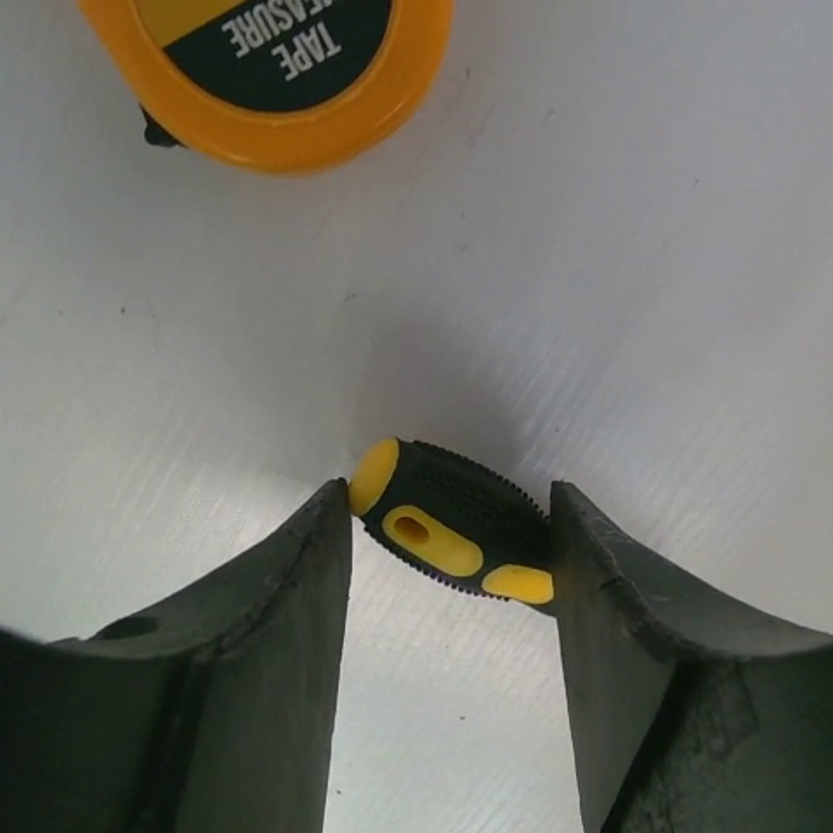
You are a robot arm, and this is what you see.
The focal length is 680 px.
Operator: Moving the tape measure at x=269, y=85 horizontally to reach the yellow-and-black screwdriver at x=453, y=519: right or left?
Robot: Right.
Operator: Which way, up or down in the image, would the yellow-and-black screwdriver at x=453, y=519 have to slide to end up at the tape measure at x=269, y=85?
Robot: Up.
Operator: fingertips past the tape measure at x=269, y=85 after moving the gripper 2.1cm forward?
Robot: No.
